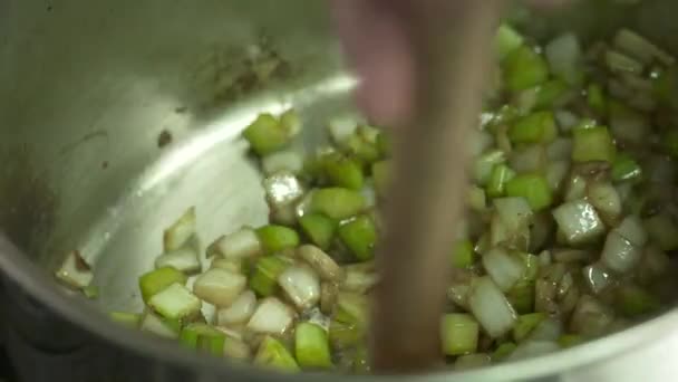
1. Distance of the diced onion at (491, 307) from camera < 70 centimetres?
yes
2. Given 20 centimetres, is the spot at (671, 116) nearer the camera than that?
no
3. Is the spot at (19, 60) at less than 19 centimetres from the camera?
no
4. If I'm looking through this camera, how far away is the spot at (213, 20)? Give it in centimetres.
47.8 centimetres
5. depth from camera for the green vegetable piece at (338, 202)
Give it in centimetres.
44.4 centimetres
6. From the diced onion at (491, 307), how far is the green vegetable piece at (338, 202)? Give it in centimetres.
5.9 centimetres
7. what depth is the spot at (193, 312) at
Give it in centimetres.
42.3 centimetres
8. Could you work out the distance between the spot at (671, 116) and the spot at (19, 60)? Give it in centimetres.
18.9 centimetres
